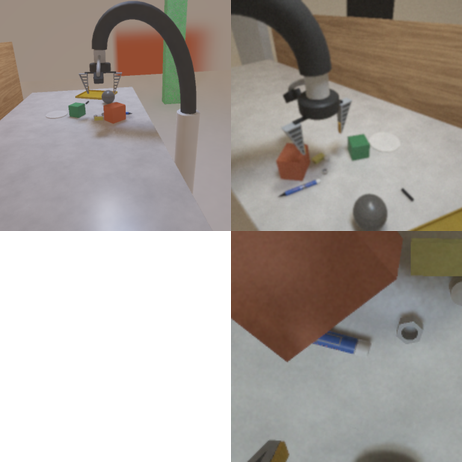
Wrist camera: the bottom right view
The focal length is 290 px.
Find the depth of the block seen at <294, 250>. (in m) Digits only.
0.11
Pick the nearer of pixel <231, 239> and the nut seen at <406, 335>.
pixel <231, 239>
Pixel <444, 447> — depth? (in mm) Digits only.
256
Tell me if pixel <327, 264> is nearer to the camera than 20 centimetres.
yes
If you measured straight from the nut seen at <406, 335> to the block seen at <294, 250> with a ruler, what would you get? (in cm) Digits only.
10
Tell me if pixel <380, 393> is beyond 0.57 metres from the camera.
no
